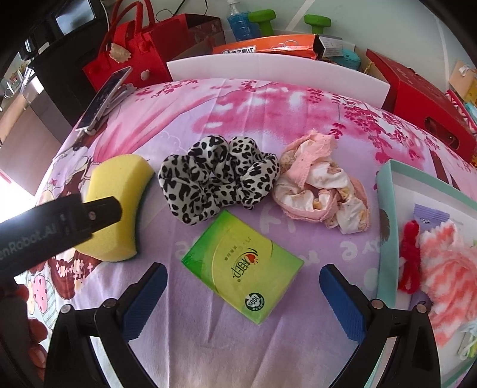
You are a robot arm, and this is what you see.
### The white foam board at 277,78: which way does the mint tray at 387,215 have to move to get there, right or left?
left

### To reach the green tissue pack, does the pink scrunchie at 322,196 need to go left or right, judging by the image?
left

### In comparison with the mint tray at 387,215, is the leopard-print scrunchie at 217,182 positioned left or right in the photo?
left

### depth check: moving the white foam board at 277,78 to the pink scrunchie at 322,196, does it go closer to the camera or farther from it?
closer

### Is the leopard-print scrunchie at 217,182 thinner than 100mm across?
yes

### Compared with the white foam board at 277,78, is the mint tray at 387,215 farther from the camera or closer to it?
closer

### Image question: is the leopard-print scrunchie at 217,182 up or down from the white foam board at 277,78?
down

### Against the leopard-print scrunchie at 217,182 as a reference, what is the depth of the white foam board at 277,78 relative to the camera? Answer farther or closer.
farther

